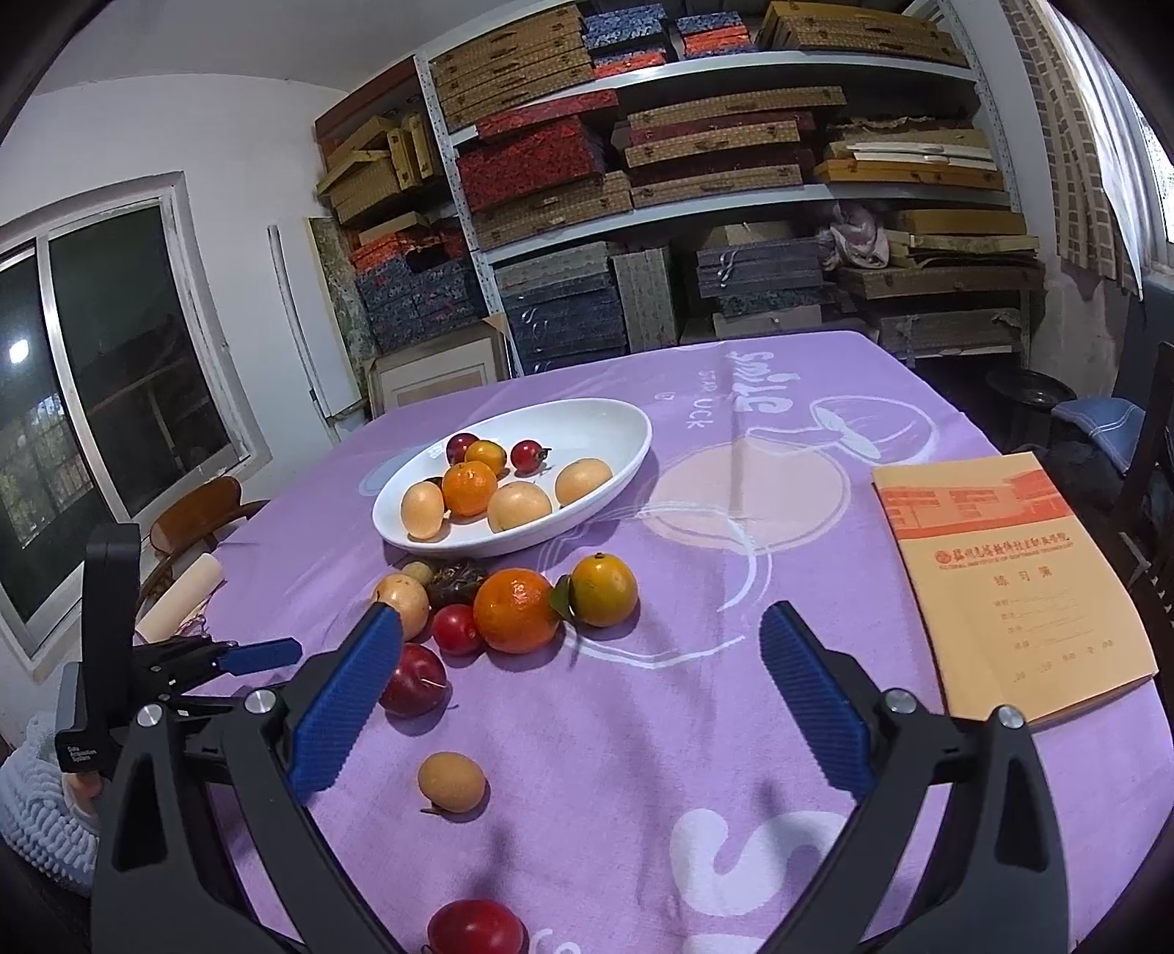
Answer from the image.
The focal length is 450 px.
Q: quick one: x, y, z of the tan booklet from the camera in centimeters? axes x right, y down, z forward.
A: (23.9, 2.4, 20.4)
